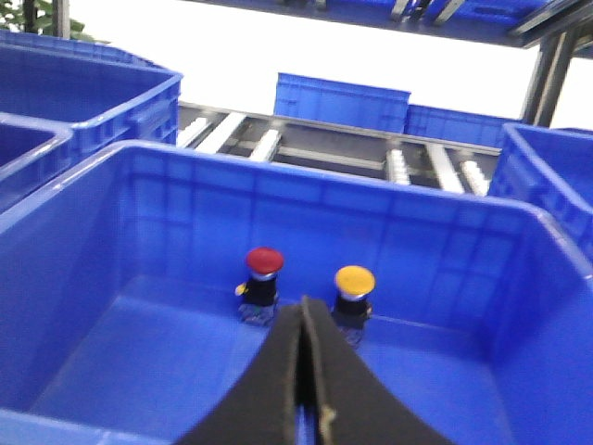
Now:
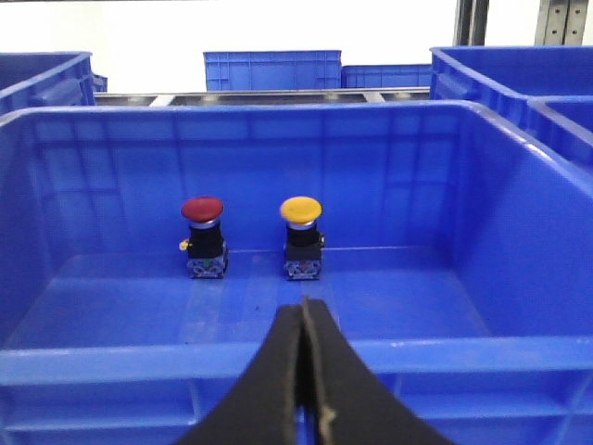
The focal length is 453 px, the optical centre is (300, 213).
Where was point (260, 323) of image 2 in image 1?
hidden
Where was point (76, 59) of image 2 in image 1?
[170, 81]
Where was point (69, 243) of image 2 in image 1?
[137, 262]
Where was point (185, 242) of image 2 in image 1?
[242, 286]
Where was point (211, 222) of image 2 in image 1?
[270, 275]
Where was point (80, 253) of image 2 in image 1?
[144, 272]
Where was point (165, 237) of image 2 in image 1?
[223, 274]
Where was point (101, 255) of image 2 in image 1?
[163, 277]
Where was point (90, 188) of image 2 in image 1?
[167, 219]
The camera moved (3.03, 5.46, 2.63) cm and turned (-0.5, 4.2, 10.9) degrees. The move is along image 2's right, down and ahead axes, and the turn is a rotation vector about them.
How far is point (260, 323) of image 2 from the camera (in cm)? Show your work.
Same point in image 1: hidden, so can't triangulate
Depth by eye ≈ 38.1 cm
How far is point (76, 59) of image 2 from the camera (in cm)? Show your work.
Same point in image 1: (170, 81)
Lens distortion: small
With the camera's turn undone = (170, 81) rotated by (0.5, -4.2, -10.9) degrees = (109, 104)
Shift in y = 104 - 59 = 45 px
Pixels from centre = 104 - 213 = -109 px
Depth = (focal length * move down - pixels from centre * move ahead) / shift = (453 * 5.46 - (-109) * 2.63) / 45 = (2473.38 - (-286.67)) / 45 = 2760.05 / 45 = 61.3 cm
